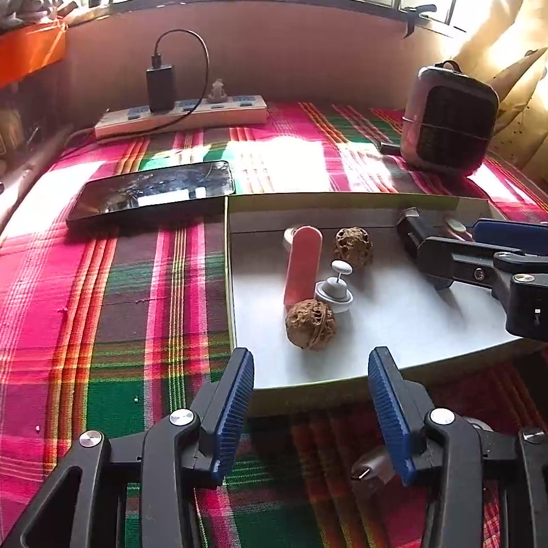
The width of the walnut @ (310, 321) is 0.027m.
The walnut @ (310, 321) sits 0.163m from the camera.
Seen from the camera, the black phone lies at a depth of 0.259m.
